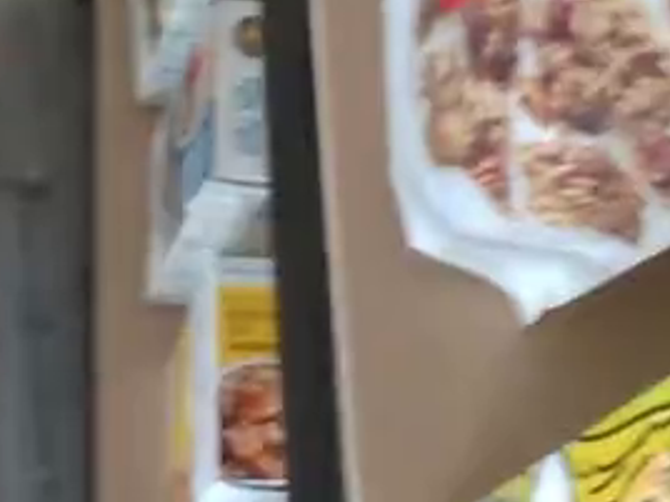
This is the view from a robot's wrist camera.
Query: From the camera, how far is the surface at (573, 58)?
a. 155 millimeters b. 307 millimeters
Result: b.
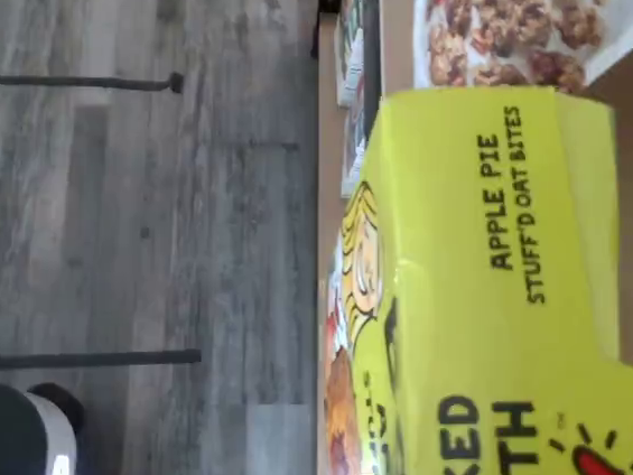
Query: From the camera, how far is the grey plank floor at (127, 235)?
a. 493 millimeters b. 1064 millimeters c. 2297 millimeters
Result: b.
